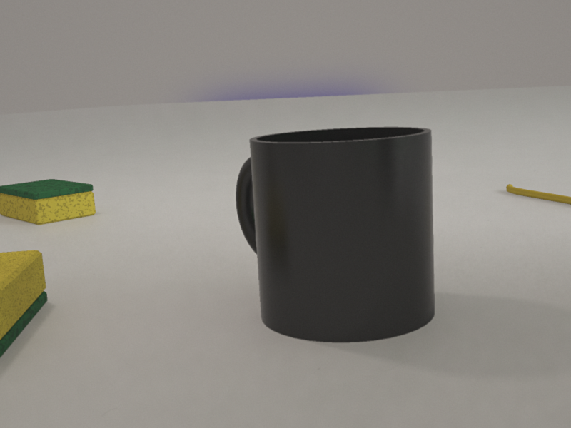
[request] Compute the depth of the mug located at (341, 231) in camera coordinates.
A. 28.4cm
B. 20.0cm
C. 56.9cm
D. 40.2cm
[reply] A
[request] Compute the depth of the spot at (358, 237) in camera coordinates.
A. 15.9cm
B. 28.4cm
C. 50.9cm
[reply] B
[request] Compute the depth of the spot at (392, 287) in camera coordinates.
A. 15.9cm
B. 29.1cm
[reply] B
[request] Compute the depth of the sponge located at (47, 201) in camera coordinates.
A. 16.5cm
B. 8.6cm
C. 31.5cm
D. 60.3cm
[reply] D
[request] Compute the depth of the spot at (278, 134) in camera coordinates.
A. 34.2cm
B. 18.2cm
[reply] A
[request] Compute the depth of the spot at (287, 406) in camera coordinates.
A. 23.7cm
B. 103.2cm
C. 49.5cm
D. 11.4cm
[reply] A
